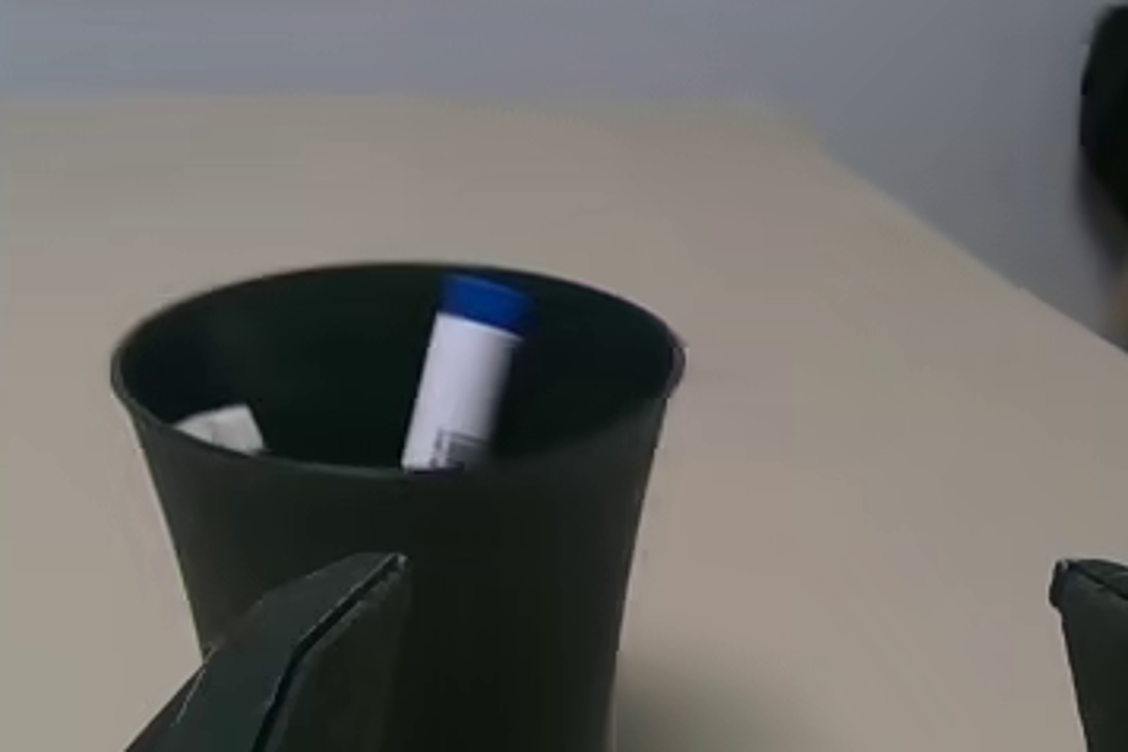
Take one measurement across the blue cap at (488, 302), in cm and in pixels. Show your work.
True size: about 1.7 cm
Edges: (442, 289), (530, 315)
Apparent size = sqrt((530 - 442)^2 + (315 - 289)^2) = 92 px
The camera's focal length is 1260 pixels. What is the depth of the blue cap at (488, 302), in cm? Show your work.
Distance = focal length * true size / apparent size = 1260 * 1.7 / 92 = 23.3 cm
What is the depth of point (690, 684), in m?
0.318
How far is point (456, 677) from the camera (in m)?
0.188
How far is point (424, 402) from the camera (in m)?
0.227
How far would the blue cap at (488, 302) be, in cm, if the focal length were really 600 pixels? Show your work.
Distance = focal length * true size / apparent size = 600 * 1.7 / 92 = 11.1 cm
